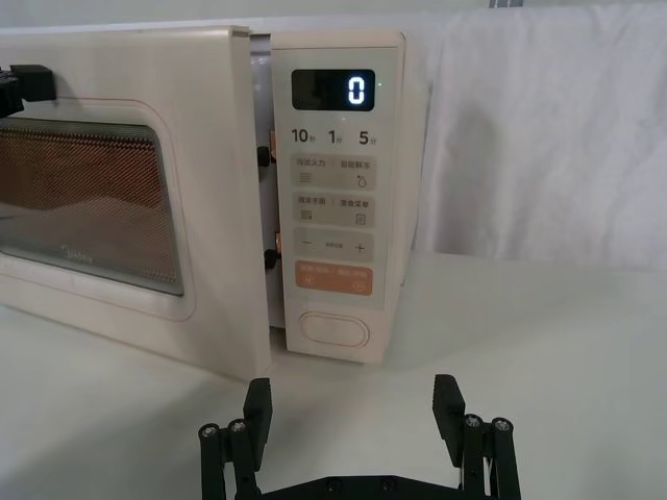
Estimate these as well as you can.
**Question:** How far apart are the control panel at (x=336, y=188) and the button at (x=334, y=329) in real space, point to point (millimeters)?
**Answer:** roughly 114 millimeters

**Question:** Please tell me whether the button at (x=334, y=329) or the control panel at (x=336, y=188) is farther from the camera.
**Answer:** the button

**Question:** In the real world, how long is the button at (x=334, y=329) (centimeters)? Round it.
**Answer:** roughly 5 centimeters

